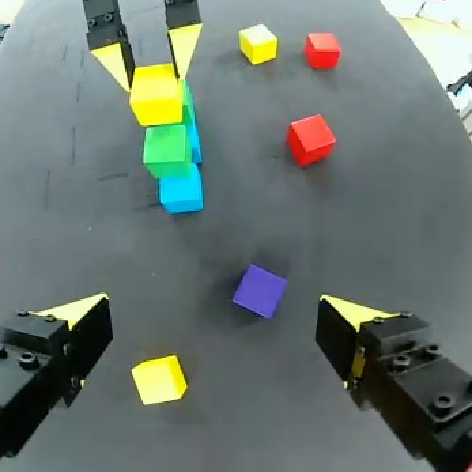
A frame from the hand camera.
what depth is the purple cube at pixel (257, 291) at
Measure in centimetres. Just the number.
19.0
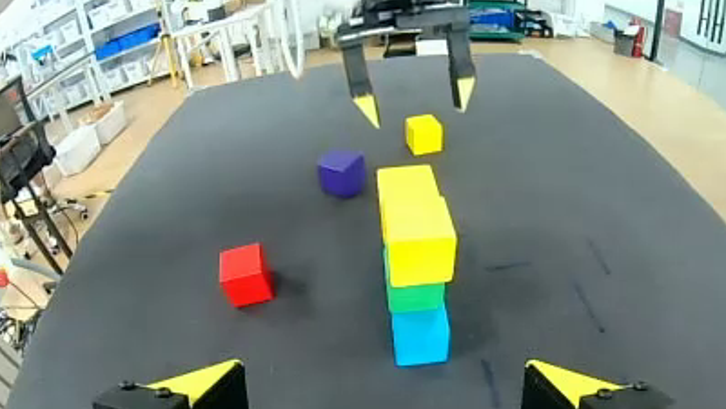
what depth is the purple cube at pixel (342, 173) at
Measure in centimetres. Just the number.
32.4
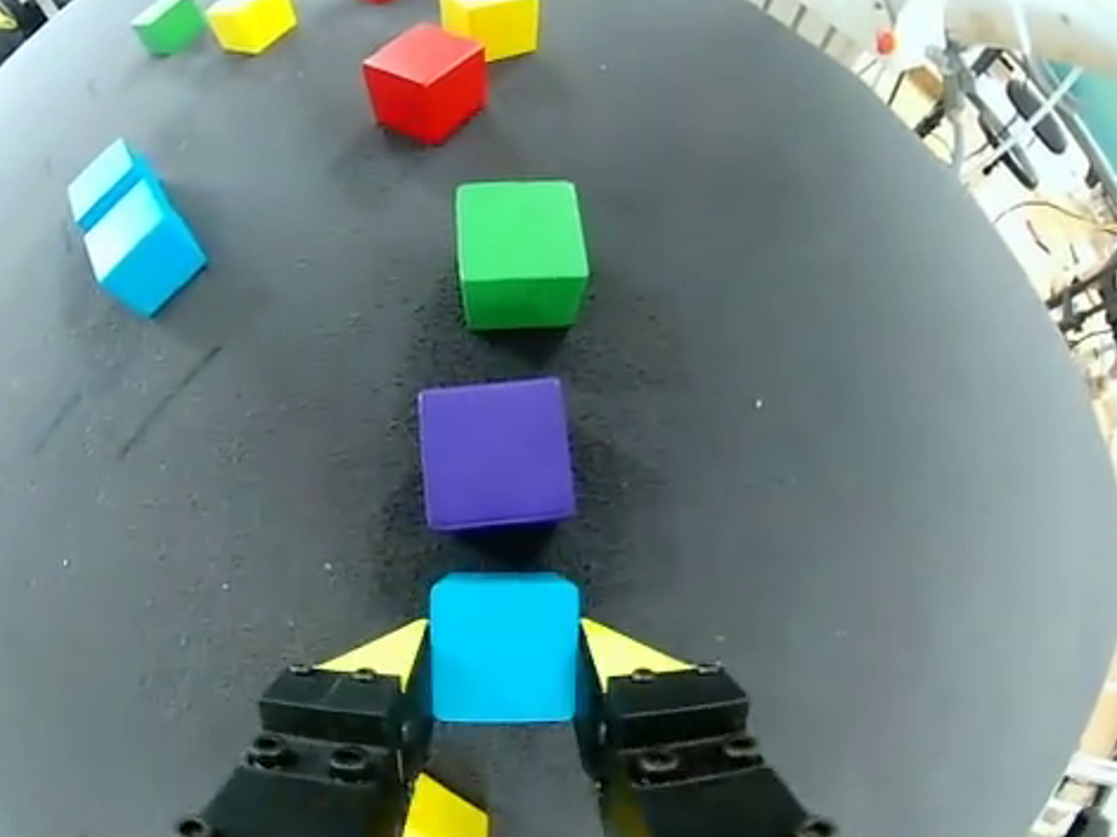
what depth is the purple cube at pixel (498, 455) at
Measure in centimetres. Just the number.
10.1
